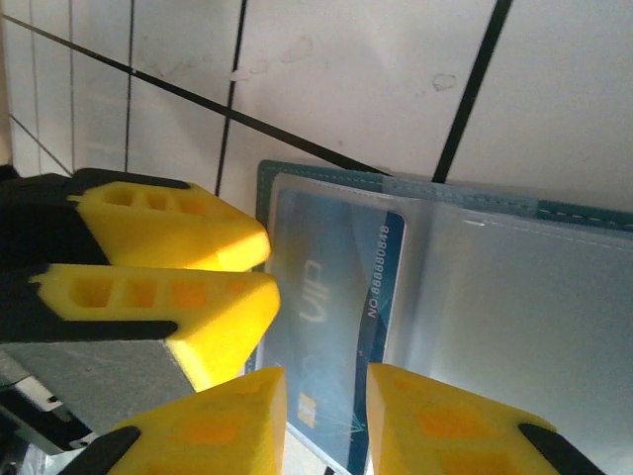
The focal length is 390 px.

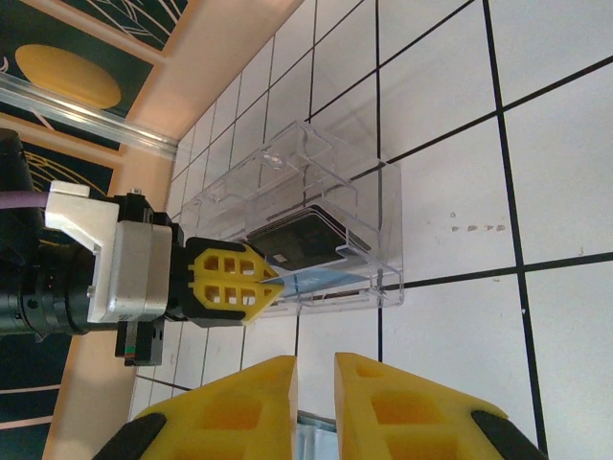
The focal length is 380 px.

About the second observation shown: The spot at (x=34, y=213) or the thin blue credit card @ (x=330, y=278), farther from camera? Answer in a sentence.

The thin blue credit card @ (x=330, y=278) is the more distant one.

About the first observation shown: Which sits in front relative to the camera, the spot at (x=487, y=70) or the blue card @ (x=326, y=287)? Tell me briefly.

The spot at (x=487, y=70).

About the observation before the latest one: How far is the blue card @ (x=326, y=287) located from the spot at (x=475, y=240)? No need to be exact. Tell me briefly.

~5 cm

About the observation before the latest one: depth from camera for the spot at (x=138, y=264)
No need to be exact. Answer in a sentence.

The spot at (x=138, y=264) sits about 14 cm away.

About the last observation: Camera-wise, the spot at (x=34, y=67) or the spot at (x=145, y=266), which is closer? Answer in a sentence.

The spot at (x=145, y=266) is nearer the lens.

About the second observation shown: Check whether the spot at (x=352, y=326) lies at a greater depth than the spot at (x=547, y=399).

yes

